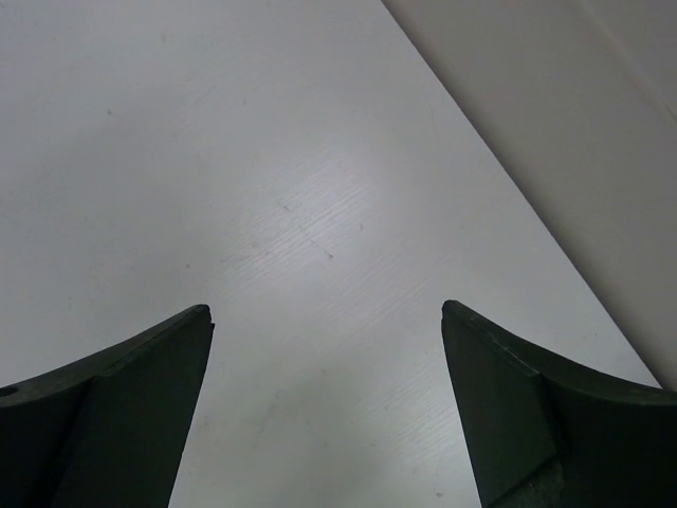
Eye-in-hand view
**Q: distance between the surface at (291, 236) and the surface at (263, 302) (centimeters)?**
~6.2 cm

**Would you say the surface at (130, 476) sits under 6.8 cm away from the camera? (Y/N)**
N

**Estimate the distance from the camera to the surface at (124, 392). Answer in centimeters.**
~8.9 cm

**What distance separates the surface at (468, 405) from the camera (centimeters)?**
~11.9 cm

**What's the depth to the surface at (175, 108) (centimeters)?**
~37.1 cm

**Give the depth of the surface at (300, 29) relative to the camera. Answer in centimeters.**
~38.5 cm

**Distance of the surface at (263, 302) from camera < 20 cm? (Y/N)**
N

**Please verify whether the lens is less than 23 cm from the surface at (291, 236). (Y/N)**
N

